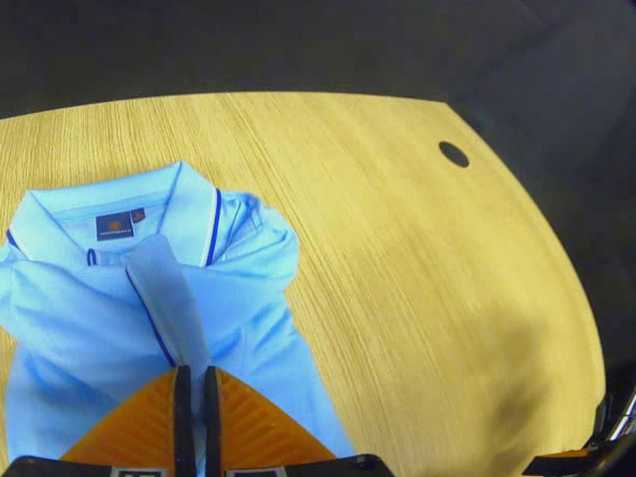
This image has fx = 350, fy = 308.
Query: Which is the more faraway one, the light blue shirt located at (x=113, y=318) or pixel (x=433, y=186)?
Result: Pixel (x=433, y=186)
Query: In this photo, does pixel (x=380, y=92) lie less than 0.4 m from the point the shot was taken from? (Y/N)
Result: N
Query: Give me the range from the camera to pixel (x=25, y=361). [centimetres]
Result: 14.4 cm
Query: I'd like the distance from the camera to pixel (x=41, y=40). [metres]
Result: 0.180 m
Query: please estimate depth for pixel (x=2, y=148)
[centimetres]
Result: 22.6 cm
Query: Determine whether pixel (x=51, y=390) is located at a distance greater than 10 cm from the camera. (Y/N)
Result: Y
